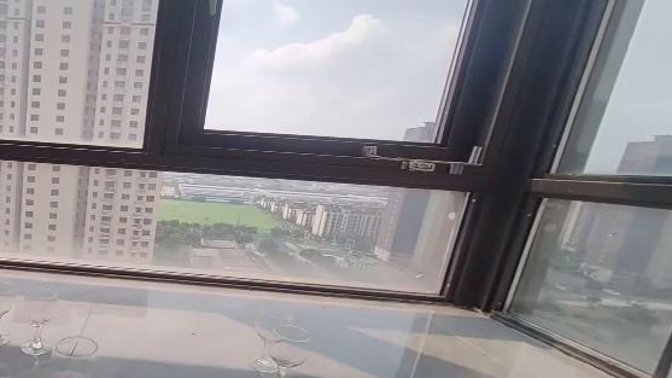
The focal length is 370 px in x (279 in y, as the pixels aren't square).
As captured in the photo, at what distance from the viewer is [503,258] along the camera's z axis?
1291 mm

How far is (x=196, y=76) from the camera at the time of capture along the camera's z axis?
93.7 centimetres

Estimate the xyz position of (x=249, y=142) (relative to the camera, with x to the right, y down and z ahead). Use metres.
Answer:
(-0.247, -0.200, 1.243)

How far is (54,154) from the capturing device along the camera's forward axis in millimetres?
982

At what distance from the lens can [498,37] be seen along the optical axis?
3.947ft

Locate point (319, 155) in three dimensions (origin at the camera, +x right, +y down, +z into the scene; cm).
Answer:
(-4.7, -14.5, 135.8)

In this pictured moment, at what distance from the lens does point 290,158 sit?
4.316 feet

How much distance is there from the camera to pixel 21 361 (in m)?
0.48

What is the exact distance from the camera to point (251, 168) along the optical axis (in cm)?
125.4

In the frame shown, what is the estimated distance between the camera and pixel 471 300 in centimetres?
129.6

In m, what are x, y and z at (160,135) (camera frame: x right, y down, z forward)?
(-0.403, -0.188, 0.897)

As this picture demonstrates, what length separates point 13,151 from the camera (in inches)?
37.05

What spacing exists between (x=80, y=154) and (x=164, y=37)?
0.51 meters
